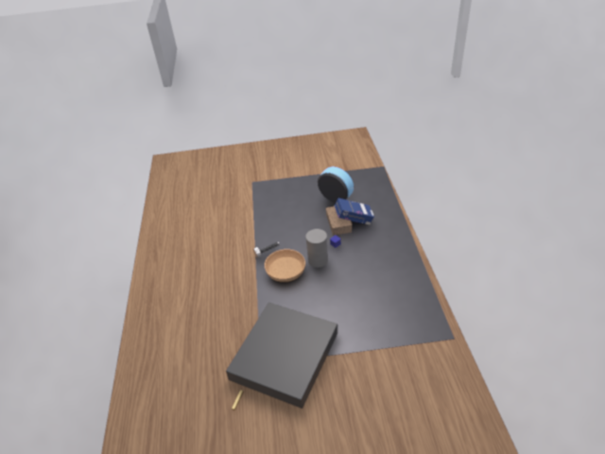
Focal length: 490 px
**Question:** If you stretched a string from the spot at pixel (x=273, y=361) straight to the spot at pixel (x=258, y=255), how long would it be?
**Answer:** 11.0 inches

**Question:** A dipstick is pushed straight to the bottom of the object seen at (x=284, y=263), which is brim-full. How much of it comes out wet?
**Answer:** 0.6 inches

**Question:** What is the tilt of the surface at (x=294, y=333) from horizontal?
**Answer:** 0°

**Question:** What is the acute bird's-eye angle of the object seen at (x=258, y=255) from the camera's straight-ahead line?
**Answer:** 64°

